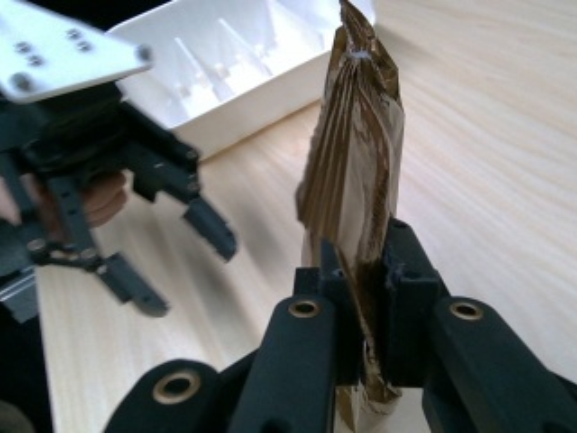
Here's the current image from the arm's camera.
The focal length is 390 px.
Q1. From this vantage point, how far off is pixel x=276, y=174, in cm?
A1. 34.0 centimetres

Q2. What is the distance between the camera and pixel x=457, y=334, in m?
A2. 0.062 metres

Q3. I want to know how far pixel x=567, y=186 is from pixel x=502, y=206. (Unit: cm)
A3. 4.6 centimetres

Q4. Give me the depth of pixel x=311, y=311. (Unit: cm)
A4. 7.4 centimetres

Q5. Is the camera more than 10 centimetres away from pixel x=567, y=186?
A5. Yes

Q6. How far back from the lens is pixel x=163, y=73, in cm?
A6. 43.7 centimetres

